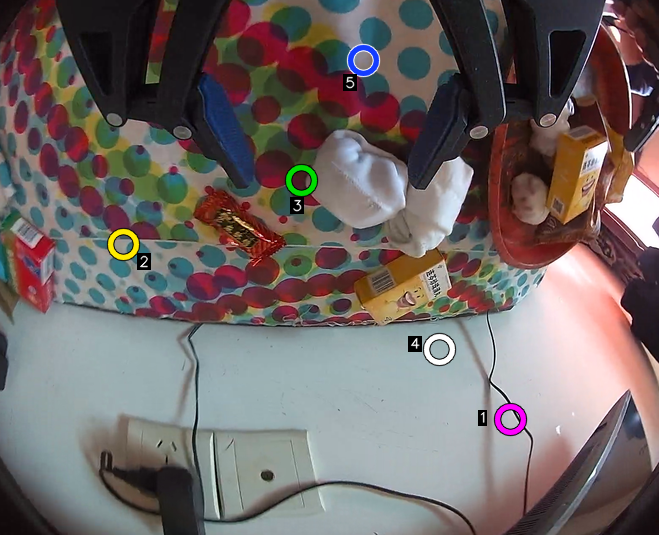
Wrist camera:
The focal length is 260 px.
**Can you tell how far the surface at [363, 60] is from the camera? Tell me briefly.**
Approximately 12.0 centimeters.

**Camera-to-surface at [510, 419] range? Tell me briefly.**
24.2 centimeters.

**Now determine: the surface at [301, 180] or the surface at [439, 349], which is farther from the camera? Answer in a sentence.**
The farther one is the surface at [439, 349].

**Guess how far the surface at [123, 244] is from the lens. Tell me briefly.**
17.0 centimeters, roughly.

